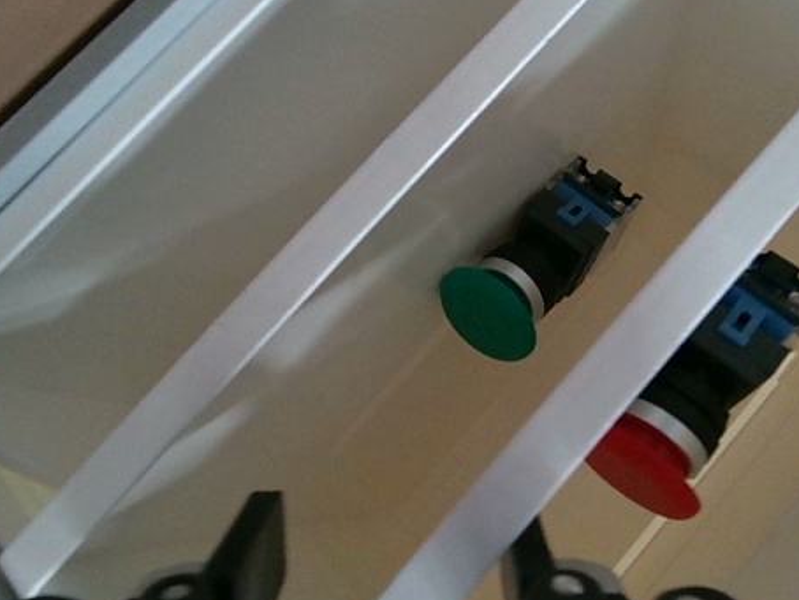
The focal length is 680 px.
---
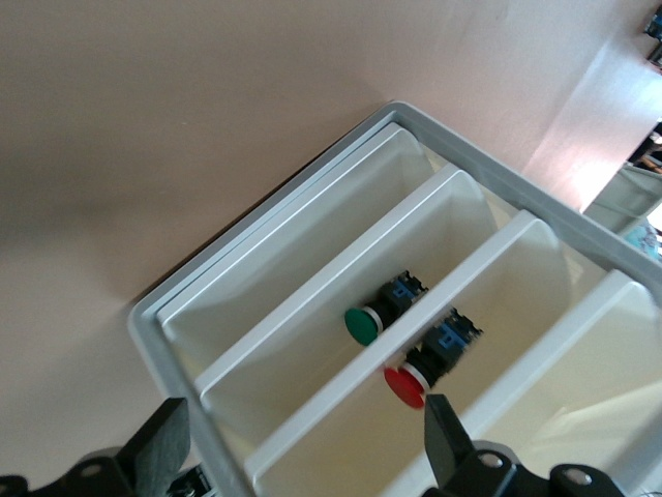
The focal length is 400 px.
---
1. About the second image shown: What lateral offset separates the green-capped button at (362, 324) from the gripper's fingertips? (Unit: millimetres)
right: 34
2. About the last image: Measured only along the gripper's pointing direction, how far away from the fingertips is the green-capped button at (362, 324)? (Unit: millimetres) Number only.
181
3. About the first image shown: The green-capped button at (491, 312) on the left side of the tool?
no
